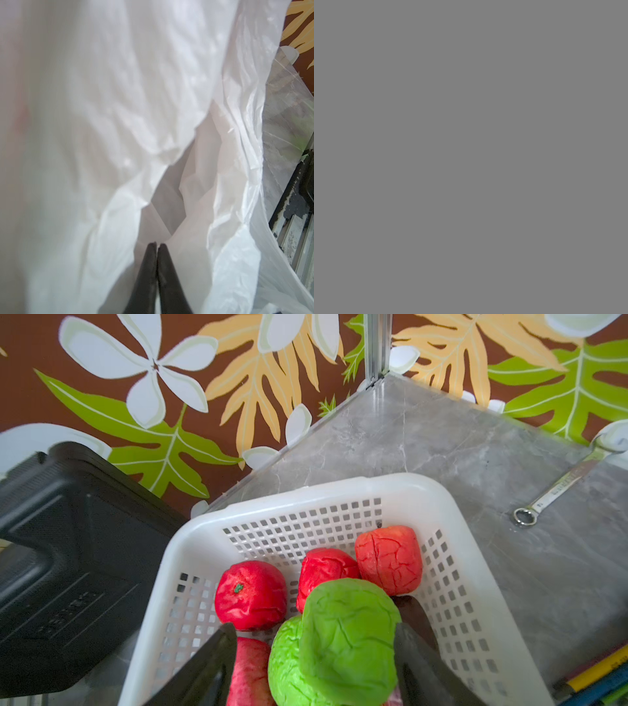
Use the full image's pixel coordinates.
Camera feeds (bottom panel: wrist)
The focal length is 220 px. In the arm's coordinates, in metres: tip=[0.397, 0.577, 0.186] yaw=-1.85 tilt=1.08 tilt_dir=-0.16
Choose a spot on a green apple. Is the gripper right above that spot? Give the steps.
Green apple: at (351, 636)
Going straight down, the gripper lands at: (349, 656)
Offset right in the picture: about 0.014 m
Offset up in the picture: about 0.002 m
Picture right, in the arm's axes = (cos(yaw), sin(yaw)) = (cos(-1.85), sin(-1.85)) = (-0.276, -0.961)
Picture up, in the arm's axes = (-sin(yaw), cos(yaw)) = (0.961, -0.276)
Move = offset right * picture right + offset up * picture up = 0.014 * (-0.276, -0.961) + 0.002 * (0.961, -0.276) = (-0.002, -0.014) m
Goal = tip + move = (0.397, 0.577) + (-0.002, -0.014) = (0.395, 0.563) m
Length of the move = sqrt((-0.002)^2 + (-0.014)^2) = 0.014 m
Lined up (within 0.02 m)? 0.014 < 0.02, so yes
